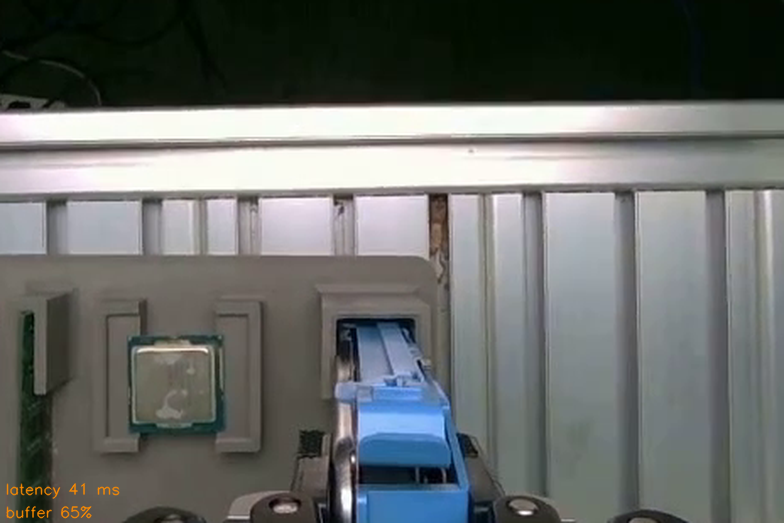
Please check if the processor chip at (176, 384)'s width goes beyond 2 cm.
yes
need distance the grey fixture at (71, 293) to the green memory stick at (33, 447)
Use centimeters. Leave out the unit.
5.9
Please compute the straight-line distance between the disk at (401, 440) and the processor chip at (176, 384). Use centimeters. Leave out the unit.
15.0
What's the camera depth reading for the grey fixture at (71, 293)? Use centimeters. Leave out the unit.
26.5
